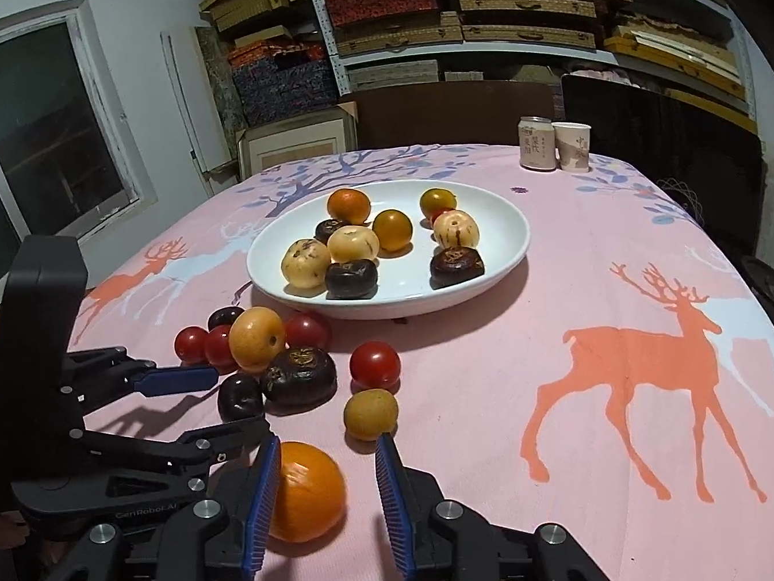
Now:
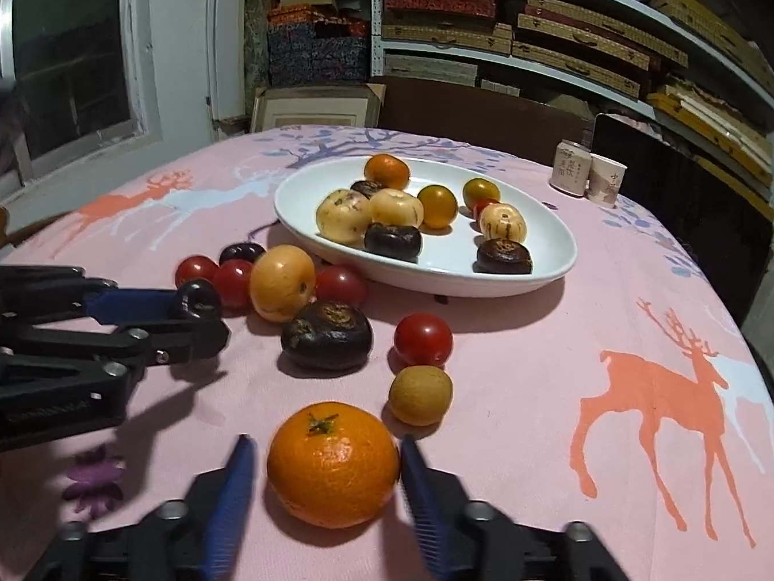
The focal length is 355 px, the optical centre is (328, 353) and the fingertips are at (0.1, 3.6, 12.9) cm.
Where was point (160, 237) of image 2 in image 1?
[163, 311]
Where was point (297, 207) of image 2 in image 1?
[268, 263]
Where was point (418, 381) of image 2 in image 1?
[361, 405]
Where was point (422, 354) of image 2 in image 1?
[373, 378]
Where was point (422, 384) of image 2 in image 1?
[365, 407]
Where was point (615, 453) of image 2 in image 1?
[575, 434]
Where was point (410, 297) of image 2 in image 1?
[370, 325]
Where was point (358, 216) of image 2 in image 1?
[315, 262]
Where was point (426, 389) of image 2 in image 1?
[368, 411]
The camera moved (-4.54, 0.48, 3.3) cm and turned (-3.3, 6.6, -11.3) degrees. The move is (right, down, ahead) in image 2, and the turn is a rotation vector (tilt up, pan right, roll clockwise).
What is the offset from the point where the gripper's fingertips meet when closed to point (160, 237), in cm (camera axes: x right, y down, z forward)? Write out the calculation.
Same point in image 1: (163, 311)
Lens distortion: too large to triangulate
Depth ≈ 29.3 cm
Right of the camera ≈ -15.8 cm
Down from the camera ≈ -10.9 cm
Offset = (right, down, depth) − fingertips = (-15.8, -10.9, 29.3) − (0.1, 3.6, 12.9) = (-15.9, -14.5, 16.4) cm
Between the fingers? no
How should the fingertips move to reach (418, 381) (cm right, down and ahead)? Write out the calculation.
Same point in image 1: (361, 405)
Lens distortion: small
Corrected for the turn = (361, 405) rotated by (3.3, -6.6, 11.3) degrees = (311, 386)
Shift in x = 311 − 418 = -107 px
Pixels from centre = 311 − 328 = -17 px
Depth = (focal length × move right − pixels from centre × move ahead) ÷ shift = (355 × (-4.54) − (-17) × 3.3) ÷ (-107) = (-1611.7 − (-56.1)) ÷ (-107) = -1555.6 ÷ (-107) = 14.5 cm
Right of the camera = (x − centre x) × depth ÷ focal length = (418 − 328) × 14.5 ÷ 355 = 3.7 cm
Down from the camera = (y − centre y) × depth ÷ focal length = (381 − 353) × 14.5 ÷ 355 = 1.1 cm
Offset = (right, down, depth) − fingertips = (3.7, 1.1, 14.5) − (0.1, 3.6, 12.9) = (3.6, -2.5, 1.6) cm
Between the fingers? no
